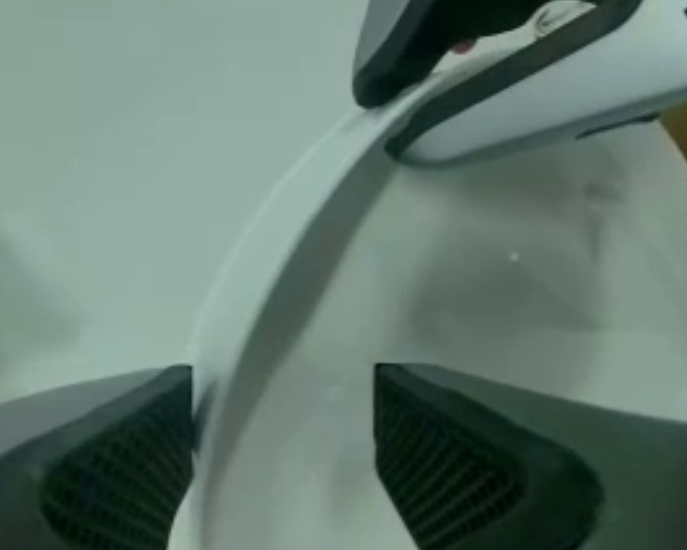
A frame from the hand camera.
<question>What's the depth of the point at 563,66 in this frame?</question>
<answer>7.5 centimetres.</answer>
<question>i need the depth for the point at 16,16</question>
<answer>Somewhere near 14.4 centimetres.</answer>
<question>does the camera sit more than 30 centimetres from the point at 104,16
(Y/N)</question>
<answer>N.</answer>
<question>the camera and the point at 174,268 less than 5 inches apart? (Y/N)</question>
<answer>N.</answer>
